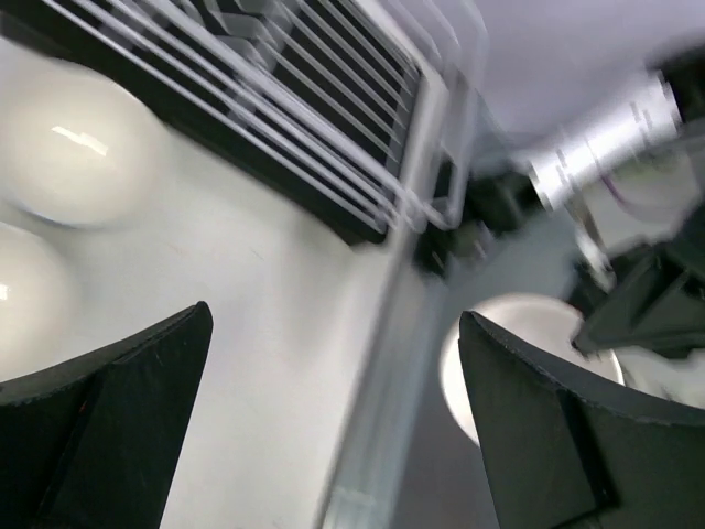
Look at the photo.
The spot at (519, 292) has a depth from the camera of 78.8 centimeters.
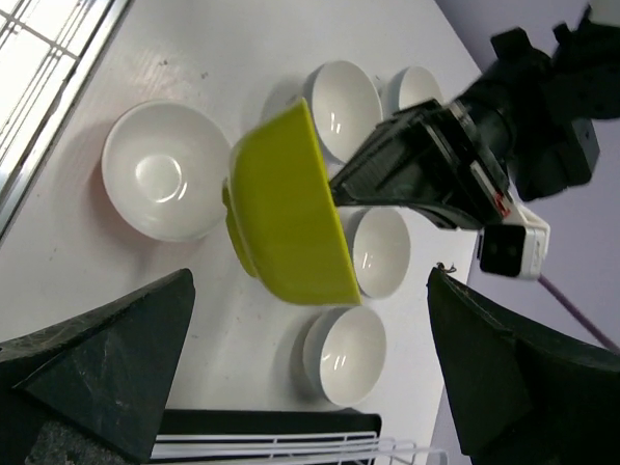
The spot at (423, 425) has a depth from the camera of 69.4 centimeters.
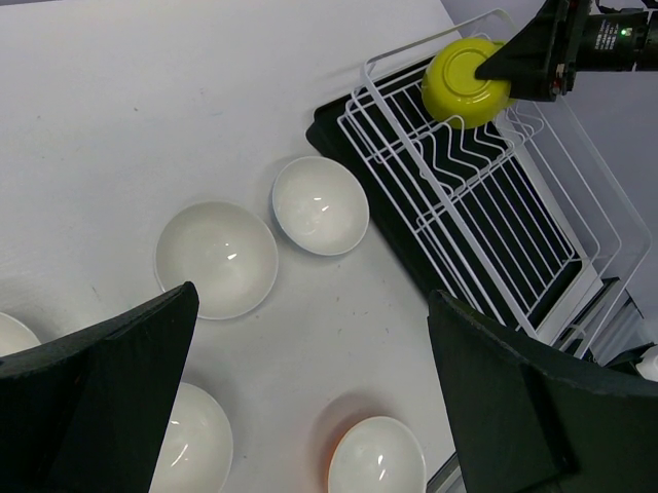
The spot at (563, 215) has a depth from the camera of 74.4 centimeters.
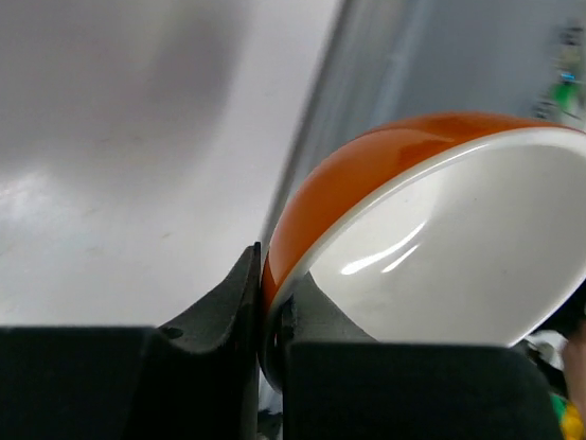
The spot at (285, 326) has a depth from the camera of 8.2 centimeters.
